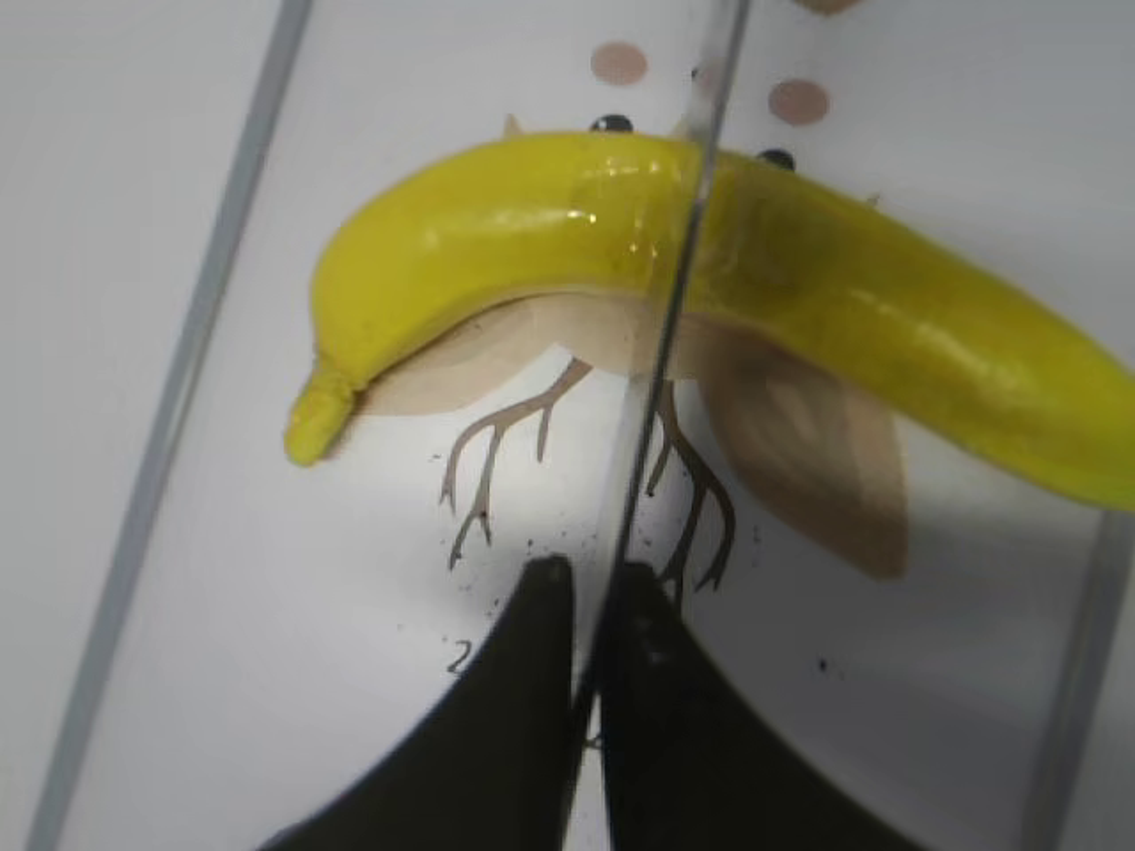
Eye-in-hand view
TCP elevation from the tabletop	3 inches
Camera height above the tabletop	8 inches
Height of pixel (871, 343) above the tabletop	1 inch
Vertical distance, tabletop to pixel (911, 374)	1 inch
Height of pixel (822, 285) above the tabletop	1 inch
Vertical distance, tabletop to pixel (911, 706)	0 inches
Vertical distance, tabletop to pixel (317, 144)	0 inches
